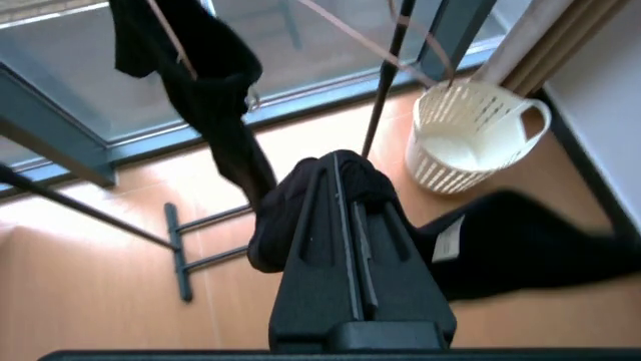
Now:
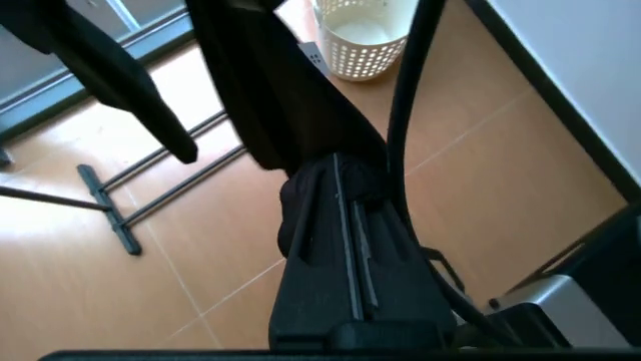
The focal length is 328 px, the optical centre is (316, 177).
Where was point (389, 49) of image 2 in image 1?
[476, 175]
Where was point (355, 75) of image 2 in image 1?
[435, 188]
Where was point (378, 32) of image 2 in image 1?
[466, 152]
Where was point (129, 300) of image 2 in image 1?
[165, 344]
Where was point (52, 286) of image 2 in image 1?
[106, 306]
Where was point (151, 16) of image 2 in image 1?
[270, 92]
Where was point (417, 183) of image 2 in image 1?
[477, 311]
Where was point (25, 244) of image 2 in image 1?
[99, 260]
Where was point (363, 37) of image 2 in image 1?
[449, 153]
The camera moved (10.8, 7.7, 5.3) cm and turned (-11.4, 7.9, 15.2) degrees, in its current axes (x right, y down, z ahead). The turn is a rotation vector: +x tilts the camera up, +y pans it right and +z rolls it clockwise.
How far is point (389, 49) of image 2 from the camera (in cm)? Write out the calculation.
In image 1: (476, 175)
Lens distortion: small
Corrected for the turn = (476, 175) rotated by (11.4, -7.9, -15.2) degrees = (413, 76)
Shift in y = 76 - 49 = 27 px
Pixels from centre = 76 - 177 = -101 px
Depth = (focal length · move down - pixels from centre · move ahead) / shift = (328 · 7.7 - (-101) · 5.3) / 27 = (2525.6 - (-535.3)) / 27 = 3060.9 / 27 = 113.4 cm
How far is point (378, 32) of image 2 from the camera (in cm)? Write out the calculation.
In image 1: (466, 152)
Lens distortion: small
Corrected for the turn = (466, 152) rotated by (11.4, -7.9, -15.2) degrees = (400, 55)
Shift in y = 55 - 32 = 23 px
Pixels from centre = 55 - 177 = -122 px
Depth = (focal length · move down - pixels from centre · move ahead) / shift = (328 · 7.7 - (-122) · 5.3) / 23 = (2525.6 - (-646.6)) / 23 = 3172.2 / 23 = 137.9 cm
